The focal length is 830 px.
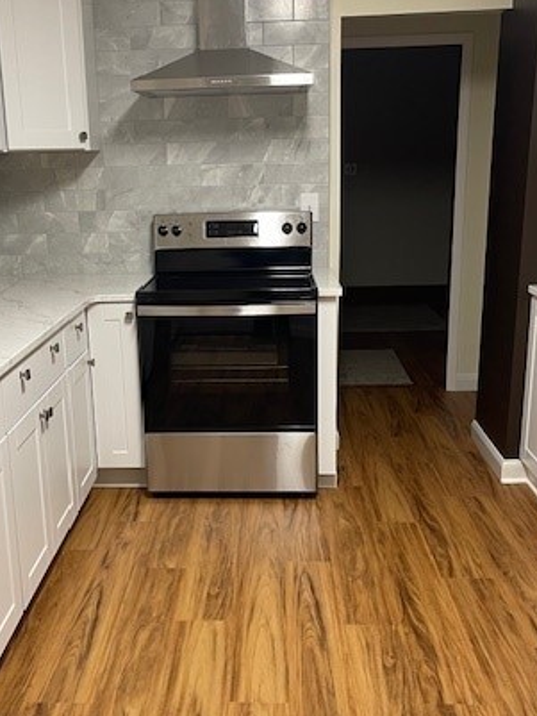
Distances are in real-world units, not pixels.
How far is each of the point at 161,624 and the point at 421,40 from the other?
3358mm

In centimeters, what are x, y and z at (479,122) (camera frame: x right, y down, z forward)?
(112, -125, 454)

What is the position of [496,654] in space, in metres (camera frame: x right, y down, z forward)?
(0.66, 0.86, 2.42)

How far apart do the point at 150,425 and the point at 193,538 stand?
0.53m

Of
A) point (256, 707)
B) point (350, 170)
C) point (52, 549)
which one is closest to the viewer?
point (256, 707)

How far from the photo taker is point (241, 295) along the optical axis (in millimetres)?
3237

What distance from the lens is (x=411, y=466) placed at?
3.84 m

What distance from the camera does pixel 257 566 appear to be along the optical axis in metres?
2.92

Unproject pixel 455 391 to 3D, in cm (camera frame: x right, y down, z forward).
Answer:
(110, 20, 494)

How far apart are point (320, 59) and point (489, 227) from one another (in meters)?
1.07

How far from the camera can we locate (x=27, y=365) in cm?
249

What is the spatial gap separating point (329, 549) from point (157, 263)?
1.52 metres

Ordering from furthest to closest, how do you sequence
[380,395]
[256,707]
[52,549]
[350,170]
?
[350,170] → [380,395] → [52,549] → [256,707]

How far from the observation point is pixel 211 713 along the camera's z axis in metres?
2.15

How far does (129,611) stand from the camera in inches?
104

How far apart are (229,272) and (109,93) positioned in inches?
38.0

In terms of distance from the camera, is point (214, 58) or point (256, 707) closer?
point (256, 707)

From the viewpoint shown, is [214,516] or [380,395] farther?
[380,395]

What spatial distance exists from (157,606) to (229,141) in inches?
82.9

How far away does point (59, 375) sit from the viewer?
9.46ft

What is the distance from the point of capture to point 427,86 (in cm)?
723

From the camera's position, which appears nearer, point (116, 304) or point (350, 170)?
point (116, 304)

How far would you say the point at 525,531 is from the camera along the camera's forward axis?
3.20m
